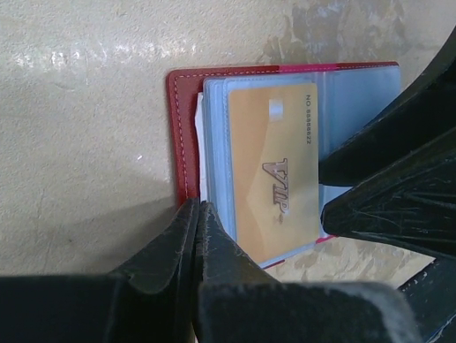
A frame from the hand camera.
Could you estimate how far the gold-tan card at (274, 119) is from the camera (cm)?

16.2 centimeters.

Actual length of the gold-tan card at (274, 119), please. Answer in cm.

8.4 centimeters.

